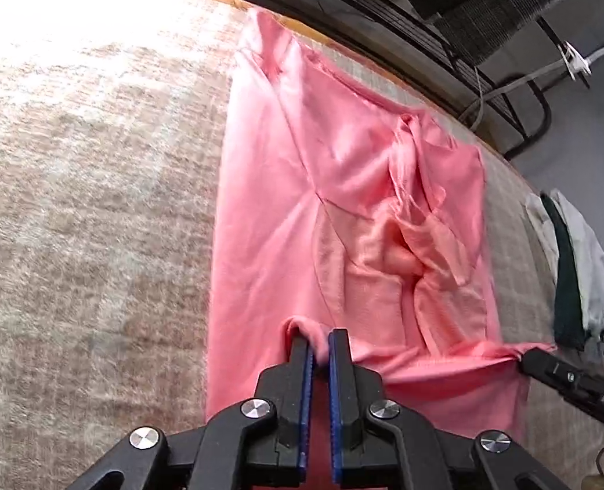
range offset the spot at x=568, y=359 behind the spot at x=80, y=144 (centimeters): 18.7
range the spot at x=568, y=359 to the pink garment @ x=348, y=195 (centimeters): 37.4
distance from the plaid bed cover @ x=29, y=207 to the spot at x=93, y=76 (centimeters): 9.4
